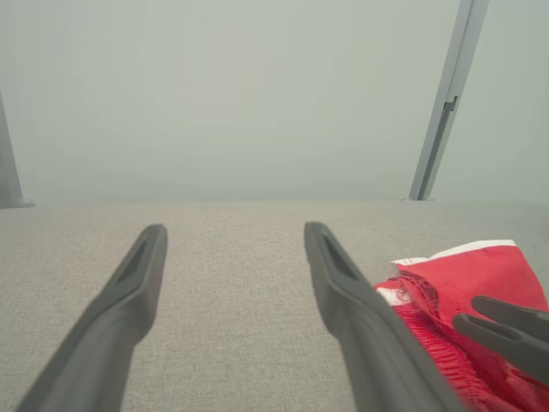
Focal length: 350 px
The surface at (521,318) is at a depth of 224mm.
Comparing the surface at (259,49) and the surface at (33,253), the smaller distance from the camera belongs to the surface at (33,253).
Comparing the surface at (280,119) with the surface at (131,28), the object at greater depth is the surface at (280,119).
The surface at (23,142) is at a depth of 686mm.
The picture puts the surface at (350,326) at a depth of 75mm.
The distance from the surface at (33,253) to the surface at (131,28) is 501mm.
